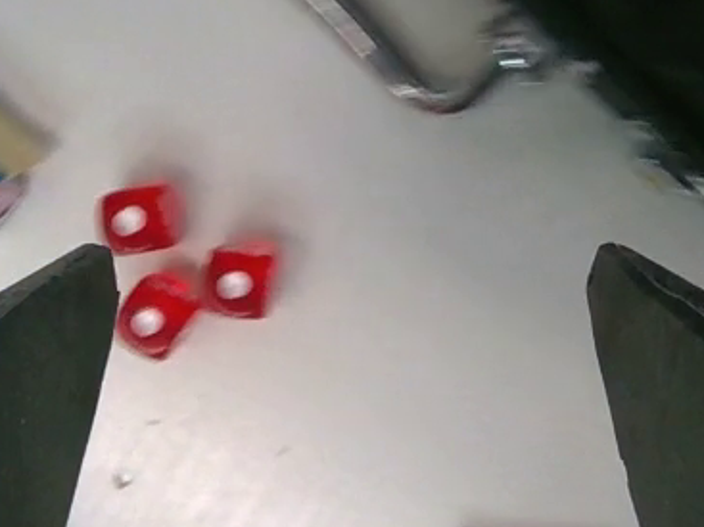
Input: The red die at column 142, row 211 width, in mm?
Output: 22 mm
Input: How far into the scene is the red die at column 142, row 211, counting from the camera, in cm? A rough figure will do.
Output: 22 cm
